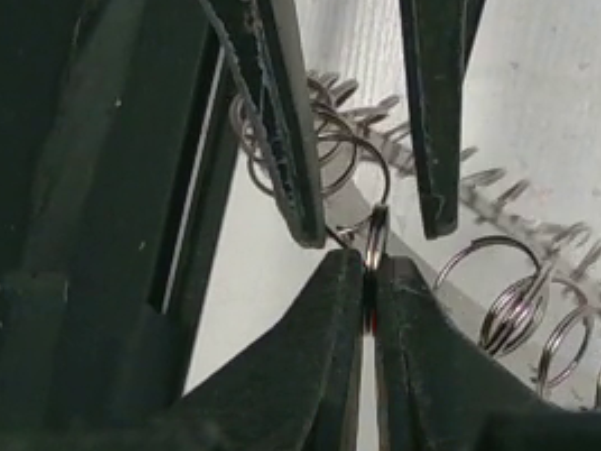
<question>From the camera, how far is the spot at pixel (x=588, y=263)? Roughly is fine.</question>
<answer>33 centimetres</answer>
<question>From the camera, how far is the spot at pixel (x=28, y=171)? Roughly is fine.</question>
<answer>40 centimetres</answer>
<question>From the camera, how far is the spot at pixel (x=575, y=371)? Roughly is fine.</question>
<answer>33 centimetres</answer>
